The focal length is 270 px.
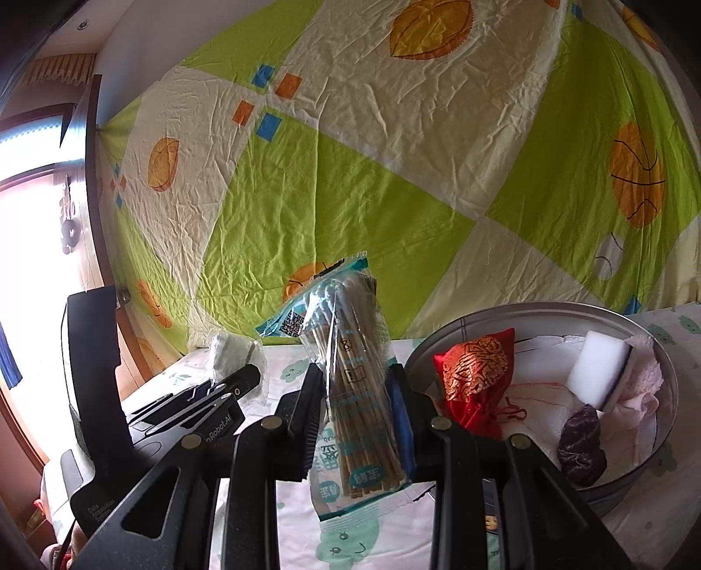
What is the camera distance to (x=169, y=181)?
427mm

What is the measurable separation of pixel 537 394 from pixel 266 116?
494 mm

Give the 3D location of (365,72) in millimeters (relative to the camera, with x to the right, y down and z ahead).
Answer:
(15, -308, 263)

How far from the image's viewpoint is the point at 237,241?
421 millimetres

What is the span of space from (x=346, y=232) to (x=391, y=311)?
139 mm

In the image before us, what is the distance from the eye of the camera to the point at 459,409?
18.3cm

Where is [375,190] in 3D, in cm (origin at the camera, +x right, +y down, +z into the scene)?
(2.8, -14.3, 32.4)

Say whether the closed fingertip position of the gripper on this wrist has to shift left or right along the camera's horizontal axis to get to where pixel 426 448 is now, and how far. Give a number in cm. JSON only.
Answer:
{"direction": "right", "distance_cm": 2.0}

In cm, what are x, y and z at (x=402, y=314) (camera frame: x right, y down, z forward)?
(7.6, 2.0, 41.3)

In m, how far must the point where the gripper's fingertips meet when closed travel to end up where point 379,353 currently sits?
0.026

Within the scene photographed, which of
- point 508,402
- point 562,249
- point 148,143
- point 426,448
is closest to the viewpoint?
point 426,448

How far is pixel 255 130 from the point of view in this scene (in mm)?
338

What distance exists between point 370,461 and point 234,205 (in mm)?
432

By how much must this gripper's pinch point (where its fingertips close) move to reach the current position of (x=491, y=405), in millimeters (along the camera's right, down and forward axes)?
(101, 40, 40)

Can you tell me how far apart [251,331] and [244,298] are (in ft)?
0.256

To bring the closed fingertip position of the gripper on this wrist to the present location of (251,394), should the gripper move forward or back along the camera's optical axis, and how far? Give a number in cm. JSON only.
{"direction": "forward", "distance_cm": 8.0}

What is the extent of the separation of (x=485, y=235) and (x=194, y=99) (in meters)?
0.575

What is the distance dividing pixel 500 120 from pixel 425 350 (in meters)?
0.301

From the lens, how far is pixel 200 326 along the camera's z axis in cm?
56.7

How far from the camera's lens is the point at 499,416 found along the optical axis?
17.5 cm

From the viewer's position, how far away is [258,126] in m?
0.334

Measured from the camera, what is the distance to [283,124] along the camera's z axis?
323 millimetres

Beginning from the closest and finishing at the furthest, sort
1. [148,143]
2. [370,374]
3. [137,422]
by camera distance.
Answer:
[370,374] → [137,422] → [148,143]

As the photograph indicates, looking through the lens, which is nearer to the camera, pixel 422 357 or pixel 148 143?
pixel 422 357

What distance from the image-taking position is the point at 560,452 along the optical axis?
121 mm

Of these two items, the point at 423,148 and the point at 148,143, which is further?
the point at 148,143

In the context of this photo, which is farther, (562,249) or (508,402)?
(562,249)
